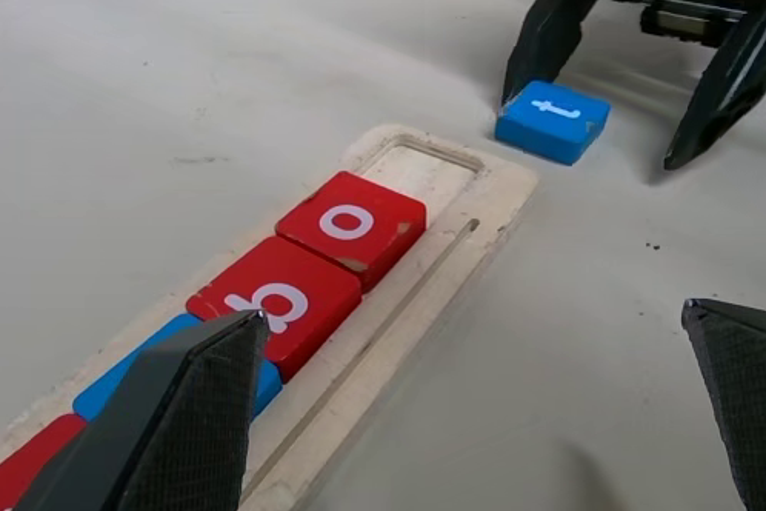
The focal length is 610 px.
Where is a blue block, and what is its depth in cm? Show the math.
Location: (552, 122)
Edge pixels: (505, 106), (596, 136)
Size in pixels = sqrt((596 - 505)^2 + (136 - 106)^2) = 96 px
True size: about 3.3 cm
Depth = focal length * true size / size in pixels = 610 * 3.3 / 96 = 21.0 cm
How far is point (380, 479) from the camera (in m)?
0.13
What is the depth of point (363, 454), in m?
0.13
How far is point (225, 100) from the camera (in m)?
0.23
